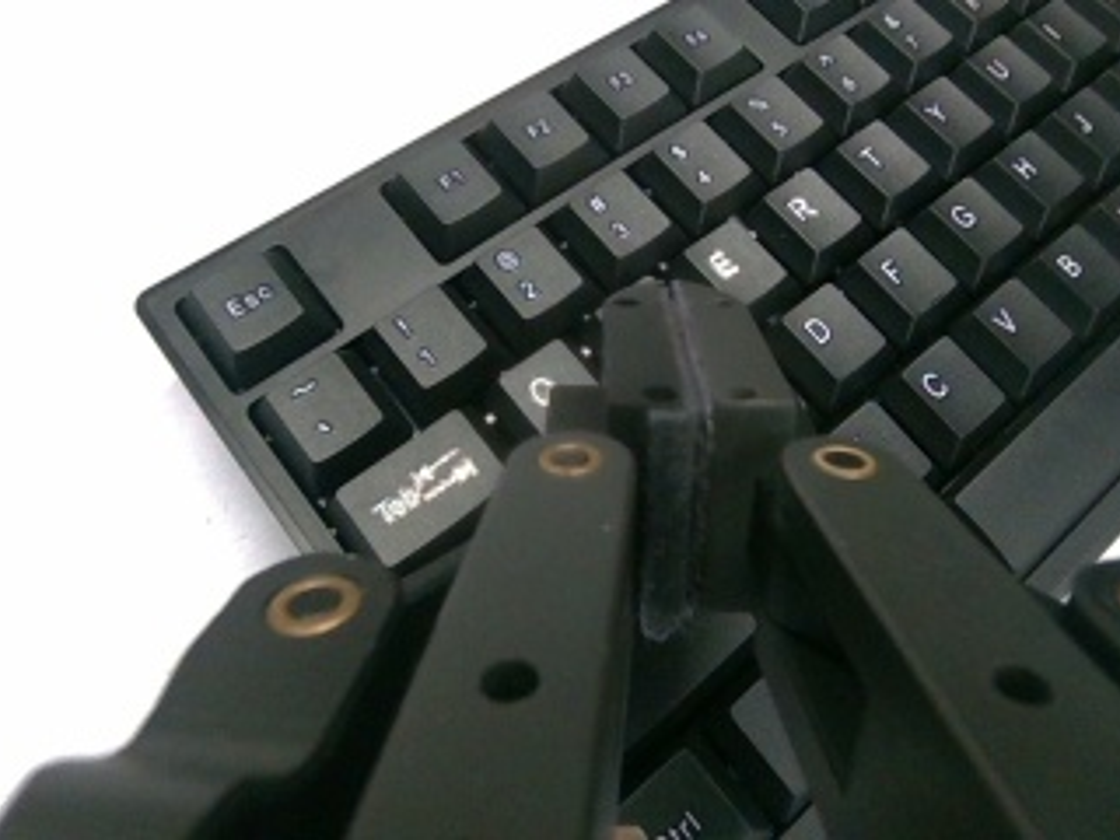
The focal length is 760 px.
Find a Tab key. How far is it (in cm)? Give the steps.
Location: (421, 495)
Edge pixels: (357, 540), (489, 448)
Size in pixels = √((489 − 357)² + (540 − 448)²) = 161 px
Physical size ≈ 2.2 cm
Depth = focal length × physical size ÷ size in pixels = 760 × 2.2 ÷ 161 = 10.4 cm
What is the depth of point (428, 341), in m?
0.116
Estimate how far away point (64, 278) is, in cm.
13.6
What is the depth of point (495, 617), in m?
0.059
